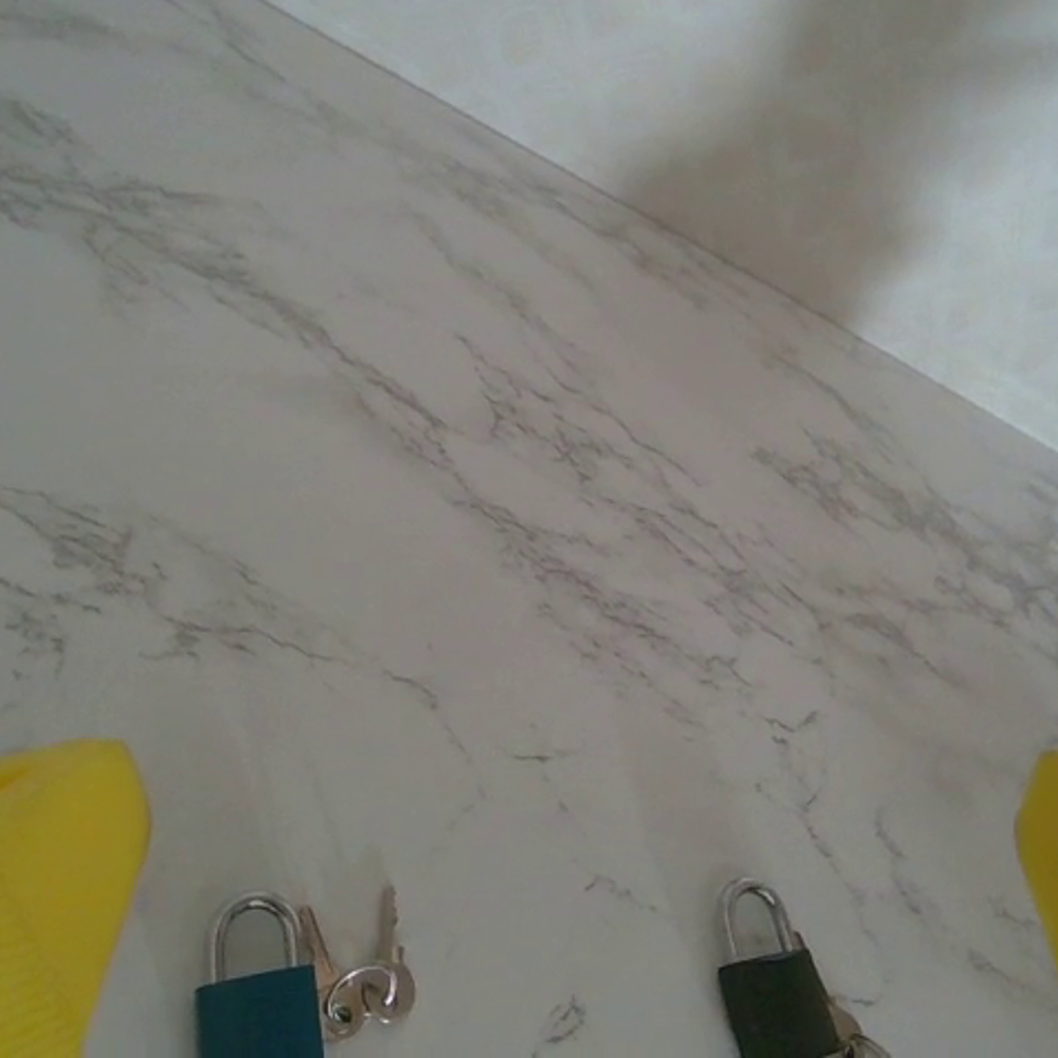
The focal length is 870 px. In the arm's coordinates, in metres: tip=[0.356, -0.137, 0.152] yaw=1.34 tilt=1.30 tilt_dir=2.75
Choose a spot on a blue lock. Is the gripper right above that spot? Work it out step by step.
Blue lock: at (260, 1003)
Going straight down, the gripper lands at: (265, 1022)
Gap right in the image ≈ -0.002 m
Gap up in the image ≈ 0.004 m
Image right, in the arm's axes = (cos(yaw), sin(yaw)) = (cos(1.34), sin(1.34)) = (0.229, 0.973)
Image up, in the arm's axes = (-sin(yaw), cos(yaw)) = (-0.973, 0.229)
Move = gap right * image right + gap up * image up = -0.002 * (0.229, 0.973) + 0.004 * (-0.973, 0.229) = (-0.004, -0.001) m
Goal = tip + move = (0.356, -0.137) + (-0.004, -0.001) = (0.352, -0.138) m
Length of the move = sqrt((-0.004)^2 + (-0.001)^2) = 0.004 m
Lined up (within 0.02 m)? 0.004 < 0.02, so yes
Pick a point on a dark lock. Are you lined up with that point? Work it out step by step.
Dark lock: at (777, 997)
Going straight down, the gripper lands at: (265, 1022)
Gap right in the image ≈ 0.137 m
Gap up in the image ≈ 0.023 m
Image right, in the arm's axes = (cos(yaw), sin(yaw)) = (cos(1.34), sin(1.34)) = (0.229, 0.973)
Image up, in the arm's axes = (-sin(yaw), cos(yaw)) = (-0.973, 0.229)
Move = gap right * image right + gap up * image up = 0.137 * (0.229, 0.973) + 0.023 * (-0.973, 0.229) = (0.009, 0.139) m
Goal = tip + move = (0.356, -0.137) + (0.009, 0.139) = (0.365, 0.002) m
Length of the move = sqrt(0.009^2 + 0.139^2) = 0.139 m
Lined up (within 0.02 m)? 0.139 >= 0.02, so no
